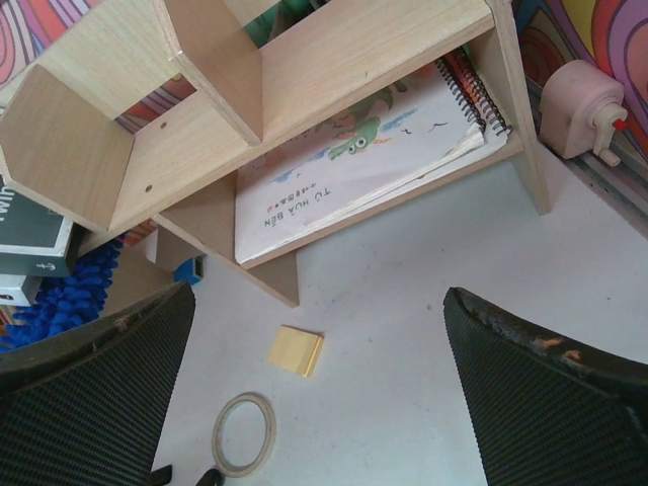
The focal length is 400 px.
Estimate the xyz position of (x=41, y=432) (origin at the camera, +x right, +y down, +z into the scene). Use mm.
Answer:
(-49, 33, 70)

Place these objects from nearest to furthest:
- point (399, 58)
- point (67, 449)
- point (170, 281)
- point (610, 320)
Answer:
1. point (67, 449)
2. point (399, 58)
3. point (610, 320)
4. point (170, 281)

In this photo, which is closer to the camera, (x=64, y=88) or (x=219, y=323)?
(x=64, y=88)

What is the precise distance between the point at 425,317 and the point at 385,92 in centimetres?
25.2

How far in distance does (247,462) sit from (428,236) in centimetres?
34.6

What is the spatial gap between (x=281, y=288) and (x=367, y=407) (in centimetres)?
18.1

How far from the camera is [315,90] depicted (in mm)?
312

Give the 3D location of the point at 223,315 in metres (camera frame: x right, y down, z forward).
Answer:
(-0.152, 0.104, 0.611)

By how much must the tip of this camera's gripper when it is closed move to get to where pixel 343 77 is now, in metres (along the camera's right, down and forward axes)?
(0.017, -0.145, 0.152)

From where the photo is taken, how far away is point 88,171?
38.9 cm

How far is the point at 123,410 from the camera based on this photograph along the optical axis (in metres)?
0.098

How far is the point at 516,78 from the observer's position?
0.950 ft

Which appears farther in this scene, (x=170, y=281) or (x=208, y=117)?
(x=170, y=281)

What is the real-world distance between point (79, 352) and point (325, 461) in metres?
0.404

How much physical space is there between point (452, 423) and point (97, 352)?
1.214ft

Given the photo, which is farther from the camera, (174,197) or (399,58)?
(174,197)

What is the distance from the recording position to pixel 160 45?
379mm

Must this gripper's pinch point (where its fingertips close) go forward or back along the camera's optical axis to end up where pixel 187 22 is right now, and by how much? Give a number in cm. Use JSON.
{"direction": "forward", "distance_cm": 12.5}

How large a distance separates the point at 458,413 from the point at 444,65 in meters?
0.348

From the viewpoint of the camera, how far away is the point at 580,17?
39.8 centimetres

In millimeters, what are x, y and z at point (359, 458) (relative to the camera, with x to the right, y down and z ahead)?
(38, 216, 408)

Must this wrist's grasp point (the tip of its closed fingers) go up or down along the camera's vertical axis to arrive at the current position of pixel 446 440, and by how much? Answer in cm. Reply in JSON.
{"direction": "down", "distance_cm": 16.5}

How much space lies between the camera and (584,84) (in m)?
0.404

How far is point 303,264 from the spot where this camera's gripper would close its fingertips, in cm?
42.7

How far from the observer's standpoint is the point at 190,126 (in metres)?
0.401

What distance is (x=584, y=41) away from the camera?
1.358ft

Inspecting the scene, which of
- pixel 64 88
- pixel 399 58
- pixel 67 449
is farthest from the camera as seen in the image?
pixel 64 88
